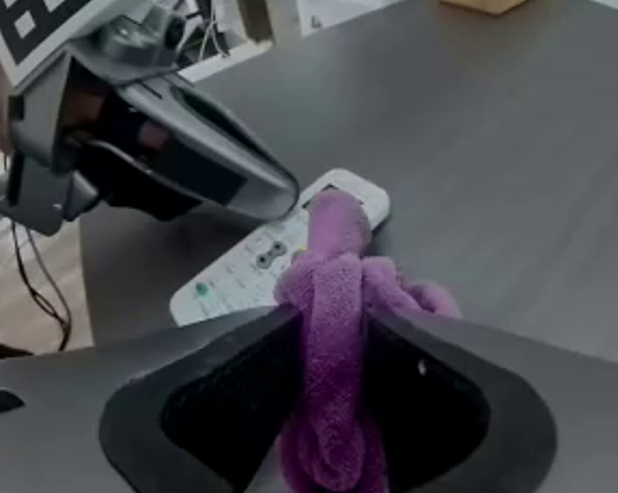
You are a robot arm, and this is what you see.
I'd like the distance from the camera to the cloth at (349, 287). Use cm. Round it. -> 11 cm
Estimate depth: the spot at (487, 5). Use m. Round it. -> 0.33 m
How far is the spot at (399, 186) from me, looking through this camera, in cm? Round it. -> 21 cm
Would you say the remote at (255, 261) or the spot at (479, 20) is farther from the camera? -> the spot at (479, 20)
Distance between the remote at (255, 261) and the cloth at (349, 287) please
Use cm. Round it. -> 8 cm
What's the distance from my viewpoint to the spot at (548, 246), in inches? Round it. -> 7 in
